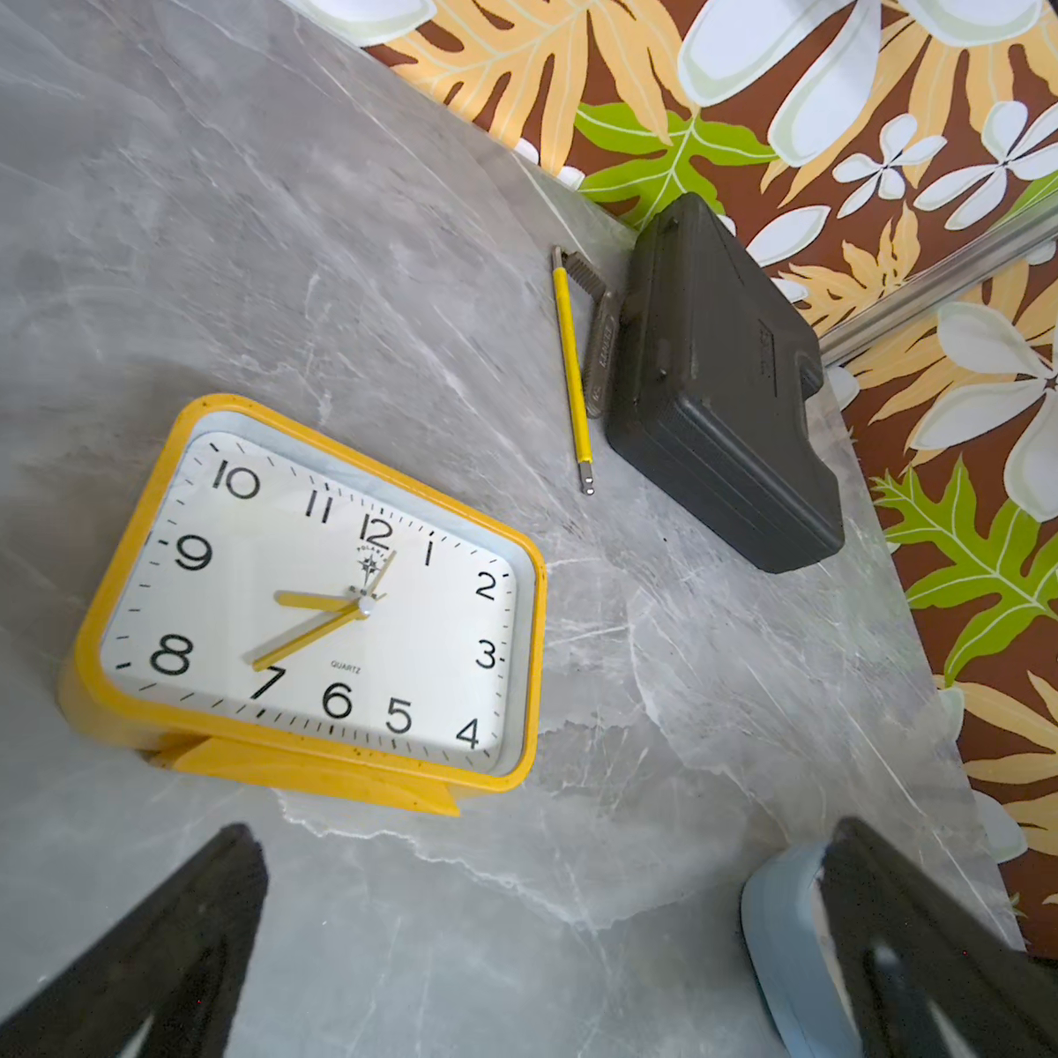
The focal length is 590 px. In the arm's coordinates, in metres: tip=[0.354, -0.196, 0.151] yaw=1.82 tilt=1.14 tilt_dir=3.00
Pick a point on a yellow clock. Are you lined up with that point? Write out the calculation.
Yellow clock: at (312, 637)
Going straight down, the gripper lands at: (257, 877)
Gap right in the picture ~ -0.008 m, after correcting for the viewing angle (in raw pixels, the point is right of the landing spot)
Gap up in the picture ~ 0.063 m
Picture right, in the arm's axes = (cos(yaw), sin(yaw)) = (cos(1.82), sin(1.82)) = (-0.247, 0.969)
Picture up, in the arm's axes = (-sin(yaw), cos(yaw)) = (-0.969, -0.247)
Move = gap right * picture right + gap up * picture up = -0.008 * (-0.247, 0.969) + 0.063 * (-0.969, -0.247) = (-0.059, -0.023) m
Target = tip + move = (0.354, -0.196) + (-0.059, -0.023) = (0.295, -0.219) m
Distance to move = sqrt((-0.059)**2 + (-0.023)**2) = 0.063 m
Lined up (within 0.02 m)? 0.063 >= 0.02, so no
